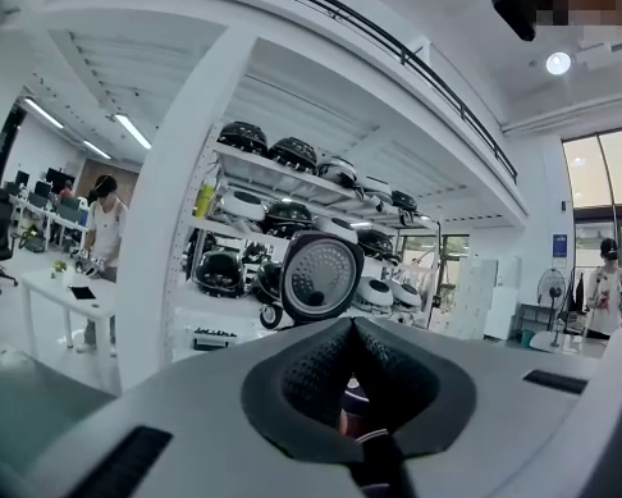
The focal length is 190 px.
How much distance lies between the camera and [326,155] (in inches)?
112.90

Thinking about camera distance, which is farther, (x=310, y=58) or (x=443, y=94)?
(x=443, y=94)

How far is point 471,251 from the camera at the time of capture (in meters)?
3.835

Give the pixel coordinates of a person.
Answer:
(101, 227)

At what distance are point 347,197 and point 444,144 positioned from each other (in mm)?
1229

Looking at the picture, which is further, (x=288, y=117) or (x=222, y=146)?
(x=288, y=117)

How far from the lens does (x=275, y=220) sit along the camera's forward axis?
1.181 m

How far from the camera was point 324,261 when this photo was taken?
0.581 m

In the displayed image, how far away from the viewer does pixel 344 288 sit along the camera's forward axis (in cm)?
63.2

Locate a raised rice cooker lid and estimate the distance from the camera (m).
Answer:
[320,277], 0.588 m

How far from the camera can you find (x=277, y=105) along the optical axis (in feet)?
6.266

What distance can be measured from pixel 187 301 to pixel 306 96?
204.2 centimetres

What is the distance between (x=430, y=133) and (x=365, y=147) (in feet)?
2.916

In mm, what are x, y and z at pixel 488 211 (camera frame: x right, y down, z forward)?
(3959, -758, 3199)

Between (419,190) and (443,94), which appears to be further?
(419,190)

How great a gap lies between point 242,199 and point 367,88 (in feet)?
3.995

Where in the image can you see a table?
(68, 298)

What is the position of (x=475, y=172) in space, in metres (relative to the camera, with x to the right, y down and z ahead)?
(1.952, -0.901, 1.690)

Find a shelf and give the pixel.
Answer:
[306, 183]

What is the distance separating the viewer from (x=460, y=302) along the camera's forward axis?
370.5 cm

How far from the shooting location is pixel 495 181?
1930mm
